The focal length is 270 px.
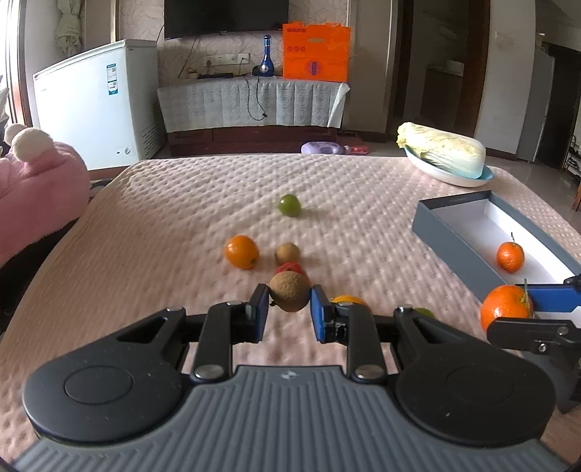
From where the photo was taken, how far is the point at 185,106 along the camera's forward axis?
1541 millimetres

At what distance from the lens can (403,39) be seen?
254.9 cm

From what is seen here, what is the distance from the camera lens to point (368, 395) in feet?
0.162

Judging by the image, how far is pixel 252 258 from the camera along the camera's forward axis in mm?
256

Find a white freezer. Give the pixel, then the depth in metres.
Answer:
[97, 101], 1.209 metres

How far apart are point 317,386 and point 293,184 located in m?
0.371

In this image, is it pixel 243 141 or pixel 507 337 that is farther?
pixel 243 141

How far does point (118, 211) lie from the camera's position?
1.099 feet

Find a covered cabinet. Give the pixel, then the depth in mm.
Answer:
(251, 101), 1557 mm

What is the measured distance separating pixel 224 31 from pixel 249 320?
2085 millimetres

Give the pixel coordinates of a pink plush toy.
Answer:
(39, 181)

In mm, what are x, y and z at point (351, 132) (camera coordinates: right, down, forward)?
(492, -766, 2053)

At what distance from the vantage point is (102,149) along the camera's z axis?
1398mm

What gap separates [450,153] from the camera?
1.462 feet

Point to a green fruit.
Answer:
(289,206)

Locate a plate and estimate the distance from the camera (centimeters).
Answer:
(453, 178), 41.8 centimeters

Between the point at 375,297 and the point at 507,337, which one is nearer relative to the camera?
the point at 507,337

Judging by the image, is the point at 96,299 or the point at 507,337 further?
the point at 96,299

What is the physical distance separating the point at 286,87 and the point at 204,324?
1685mm

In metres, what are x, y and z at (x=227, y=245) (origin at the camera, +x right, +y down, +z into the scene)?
(-0.060, 0.017, 0.258)

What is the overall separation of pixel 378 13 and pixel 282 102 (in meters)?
1.134

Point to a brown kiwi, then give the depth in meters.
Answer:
(289, 291), 0.149 meters

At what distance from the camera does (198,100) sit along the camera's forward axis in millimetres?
1529
